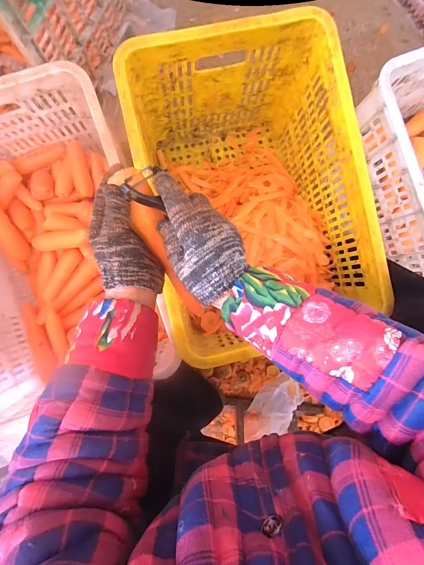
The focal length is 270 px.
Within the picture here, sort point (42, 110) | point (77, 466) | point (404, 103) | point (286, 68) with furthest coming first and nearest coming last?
point (404, 103), point (286, 68), point (42, 110), point (77, 466)

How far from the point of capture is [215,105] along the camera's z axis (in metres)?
0.610

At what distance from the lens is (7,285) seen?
1.945ft

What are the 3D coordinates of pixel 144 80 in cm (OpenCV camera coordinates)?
(-12.3, -36.8, 49.8)

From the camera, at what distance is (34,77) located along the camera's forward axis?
440 millimetres

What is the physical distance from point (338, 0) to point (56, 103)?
860 millimetres

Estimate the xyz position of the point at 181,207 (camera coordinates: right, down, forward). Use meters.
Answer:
(-0.029, -0.072, 0.259)

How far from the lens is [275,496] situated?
7.69 inches

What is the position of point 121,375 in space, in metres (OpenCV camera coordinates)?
(-0.085, 0.088, 0.251)

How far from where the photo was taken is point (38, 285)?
598mm

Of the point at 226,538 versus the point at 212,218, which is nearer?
the point at 226,538

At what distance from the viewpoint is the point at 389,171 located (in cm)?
54.2

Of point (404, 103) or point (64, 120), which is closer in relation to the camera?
point (64, 120)

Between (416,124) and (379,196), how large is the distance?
1.063 feet

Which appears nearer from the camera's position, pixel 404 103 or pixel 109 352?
pixel 109 352

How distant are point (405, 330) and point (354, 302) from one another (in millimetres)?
44

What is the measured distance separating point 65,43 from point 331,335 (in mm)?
729

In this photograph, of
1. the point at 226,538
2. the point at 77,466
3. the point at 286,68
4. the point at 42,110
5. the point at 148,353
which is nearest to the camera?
the point at 226,538

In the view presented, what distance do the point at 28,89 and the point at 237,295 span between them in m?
0.509

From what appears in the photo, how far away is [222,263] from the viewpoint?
0.868 ft

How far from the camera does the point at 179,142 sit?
2.334 feet

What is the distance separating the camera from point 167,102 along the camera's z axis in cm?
57.0

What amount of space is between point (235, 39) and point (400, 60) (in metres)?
0.286
